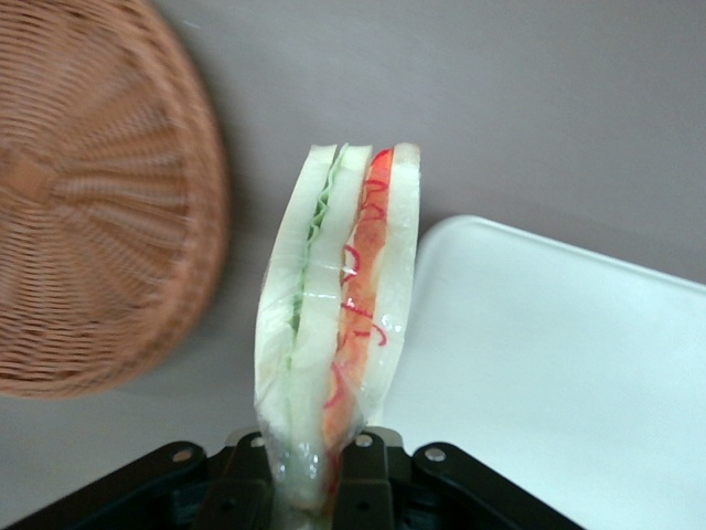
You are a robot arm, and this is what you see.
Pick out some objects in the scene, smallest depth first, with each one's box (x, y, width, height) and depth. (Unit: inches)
- brown wicker basket: [0, 0, 227, 398], 11.5 in
- white tray: [385, 216, 321, 314], 12.9 in

